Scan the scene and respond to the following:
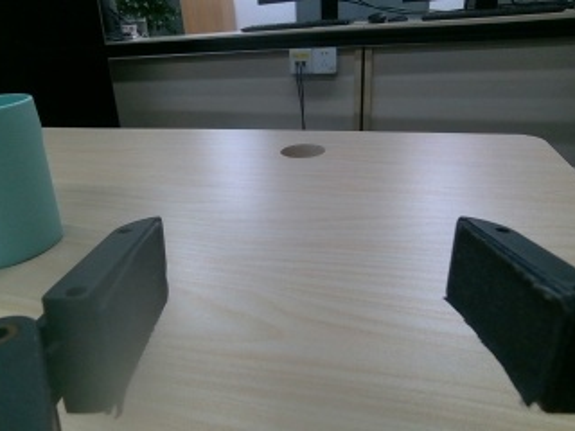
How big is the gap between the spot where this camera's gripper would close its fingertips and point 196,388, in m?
0.091

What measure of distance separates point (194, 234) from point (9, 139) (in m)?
0.128

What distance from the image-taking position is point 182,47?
1.210m

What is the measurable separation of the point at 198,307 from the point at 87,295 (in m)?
0.147

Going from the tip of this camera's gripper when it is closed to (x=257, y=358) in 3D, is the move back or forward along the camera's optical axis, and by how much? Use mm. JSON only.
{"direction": "forward", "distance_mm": 60}

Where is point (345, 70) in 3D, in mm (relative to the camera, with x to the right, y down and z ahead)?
(205, -512, 1387)

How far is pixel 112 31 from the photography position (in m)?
1.545

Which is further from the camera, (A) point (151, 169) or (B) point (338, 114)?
(B) point (338, 114)

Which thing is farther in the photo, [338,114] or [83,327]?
[338,114]

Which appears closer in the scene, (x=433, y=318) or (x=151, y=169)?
(x=433, y=318)

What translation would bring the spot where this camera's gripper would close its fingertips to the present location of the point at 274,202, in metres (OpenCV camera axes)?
(-0.016, -0.017, 0.206)

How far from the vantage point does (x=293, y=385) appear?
159 millimetres

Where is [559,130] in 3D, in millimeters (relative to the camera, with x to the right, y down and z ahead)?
(875, -275, 1278)

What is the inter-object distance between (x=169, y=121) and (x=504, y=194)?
1630 mm

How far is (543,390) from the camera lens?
69 mm

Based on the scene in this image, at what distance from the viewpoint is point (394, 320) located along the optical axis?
0.620 feet

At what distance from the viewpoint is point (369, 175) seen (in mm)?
359

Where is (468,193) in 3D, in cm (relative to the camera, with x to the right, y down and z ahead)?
(14.2, -1.8, 31.2)

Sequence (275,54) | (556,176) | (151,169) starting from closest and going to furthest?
(556,176)
(151,169)
(275,54)

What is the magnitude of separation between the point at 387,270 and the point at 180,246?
0.135m

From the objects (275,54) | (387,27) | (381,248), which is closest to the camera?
(381,248)

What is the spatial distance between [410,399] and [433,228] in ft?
0.456

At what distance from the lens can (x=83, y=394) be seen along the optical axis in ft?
0.218

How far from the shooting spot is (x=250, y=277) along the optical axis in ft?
0.746

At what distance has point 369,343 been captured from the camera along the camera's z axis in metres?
0.177

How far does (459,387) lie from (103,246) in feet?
0.467

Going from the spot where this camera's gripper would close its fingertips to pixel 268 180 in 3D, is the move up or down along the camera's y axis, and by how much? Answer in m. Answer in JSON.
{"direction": "up", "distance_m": 0.039}
